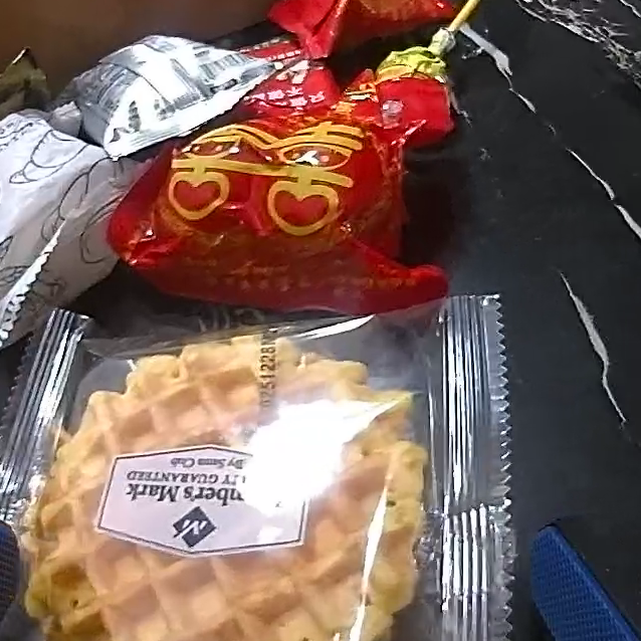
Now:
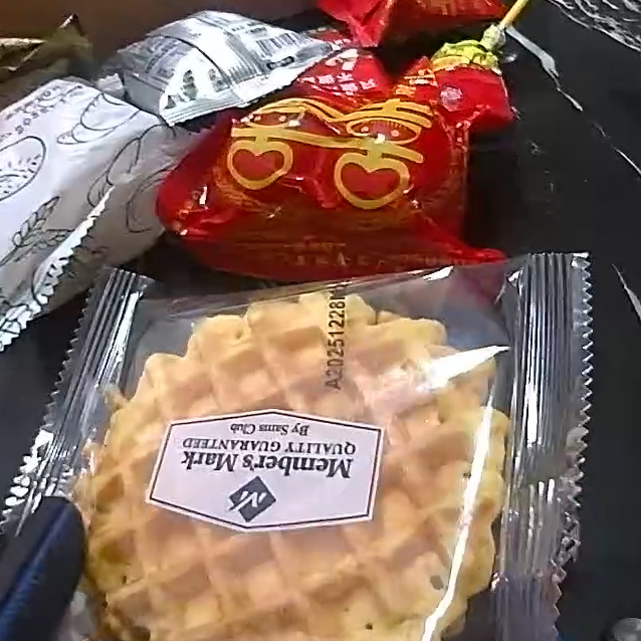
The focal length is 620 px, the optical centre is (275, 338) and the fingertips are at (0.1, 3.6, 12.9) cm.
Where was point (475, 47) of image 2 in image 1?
[421, 54]
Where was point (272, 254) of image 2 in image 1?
[218, 279]
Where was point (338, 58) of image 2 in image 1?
[286, 74]
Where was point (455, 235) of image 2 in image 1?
[389, 256]
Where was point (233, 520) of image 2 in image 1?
[177, 546]
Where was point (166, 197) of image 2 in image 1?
[116, 228]
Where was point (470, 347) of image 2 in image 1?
[389, 388]
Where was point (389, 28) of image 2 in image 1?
[340, 37]
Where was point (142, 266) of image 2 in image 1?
[95, 297]
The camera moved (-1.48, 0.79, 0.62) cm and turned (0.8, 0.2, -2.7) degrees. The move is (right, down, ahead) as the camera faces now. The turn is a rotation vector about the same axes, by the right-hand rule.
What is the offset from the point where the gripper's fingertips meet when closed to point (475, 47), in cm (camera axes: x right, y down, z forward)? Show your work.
Match in image 1: (421, 54)
Lens distortion: too large to triangulate
Depth by eye: about 18.8 cm
Right of the camera: about 6.9 cm
Down from the camera: about -10.0 cm
From the fingertips = (right, down, depth) - fingertips = (6.9, -10.0, 18.8) - (0.1, 3.6, 12.9) = (6.8, -13.6, 5.9) cm
Between the fingers? no
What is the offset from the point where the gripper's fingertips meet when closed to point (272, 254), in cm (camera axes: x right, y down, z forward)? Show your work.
Match in image 1: (218, 279)
Lens distortion: small
Without the rotation = (218, 279) rotated by (-0.8, -0.2, 2.7) degrees = (219, 285)
Shift in x = 219 - 272 = -53 px
Pixels from centre = 219 - 275 = -56 px
Depth = (focal length * move right - pixels from centre * move ahead) / shift = (620 * (-1.48) - (-56) * 0.62) / (-53) = (-917.6 - (-34.72)) / (-53) = -882.88 / (-53) = 16.7 cm
Right of the camera = (x - centre x) * depth / focal length = (272 - 275) * 16.7 / 620 = -0.1 cm
Down from the camera = (y - centre y) * depth / focal length = (254 - 338) * 16.7 / 620 = -2.3 cm
From the fingertips = (right, down, depth) - fingertips = (-0.1, -2.3, 16.7) - (0.1, 3.6, 12.9) = (-0.2, -5.9, 3.8) cm
Between the fingers? no
